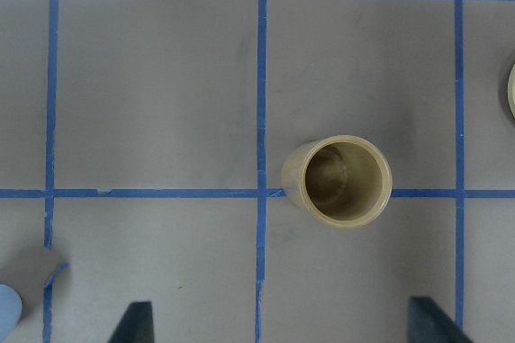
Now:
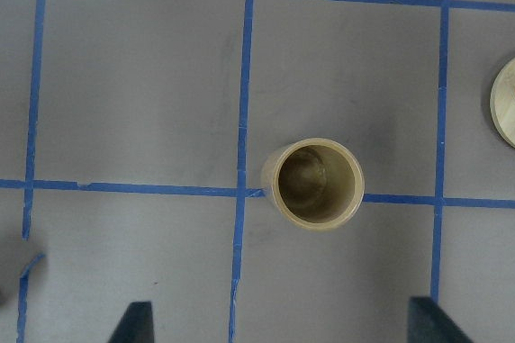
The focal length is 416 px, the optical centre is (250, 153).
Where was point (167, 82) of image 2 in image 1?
[184, 85]
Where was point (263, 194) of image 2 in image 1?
[284, 193]
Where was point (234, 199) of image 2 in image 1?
[255, 200]
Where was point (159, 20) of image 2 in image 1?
[173, 23]
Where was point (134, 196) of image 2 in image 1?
[155, 201]
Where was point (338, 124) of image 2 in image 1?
[356, 121]
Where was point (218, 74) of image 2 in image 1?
[234, 75]
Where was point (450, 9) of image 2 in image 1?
[464, 1]
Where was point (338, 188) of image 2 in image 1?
[363, 184]
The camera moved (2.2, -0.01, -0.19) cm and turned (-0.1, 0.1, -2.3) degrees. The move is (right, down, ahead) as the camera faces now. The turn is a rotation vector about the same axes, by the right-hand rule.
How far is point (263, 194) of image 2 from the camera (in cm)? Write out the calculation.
Match in image 1: (284, 193)
Lens distortion: small
Without the rotation = (284, 193) rotated by (0.1, -0.1, 2.3) degrees = (282, 194)
Shift in x = 282 - 263 = 19 px
Pixels from centre = 282 - 250 = 32 px
Depth = (focal length * move right - pixels from centre * move ahead) / shift = (416 * 2.2 - 32 * (-0.19)) / 19 = (915.2 - (-6.08)) / 19 = 921.28 / 19 = 48.5 cm
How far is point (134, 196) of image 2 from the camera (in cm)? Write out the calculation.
Match in image 1: (155, 201)
Lens distortion: small
Without the rotation = (155, 201) rotated by (0.1, -0.1, 2.3) degrees = (152, 196)
Shift in x = 152 - 134 = 18 px
Pixels from centre = 152 - 250 = -98 px
Depth = (focal length * move right - pixels from centre * move ahead) / shift = (416 * 2.2 - (-98) * (-0.19)) / 18 = (915.2 - 18.62) / 18 = 896.58 / 18 = 49.8 cm
